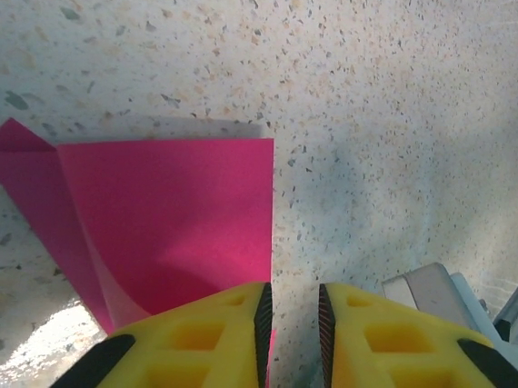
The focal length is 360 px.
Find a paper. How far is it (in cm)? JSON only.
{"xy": [152, 226], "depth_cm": 10.8}
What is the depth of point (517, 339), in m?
0.509
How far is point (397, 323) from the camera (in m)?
0.068
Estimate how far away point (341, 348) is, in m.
0.062
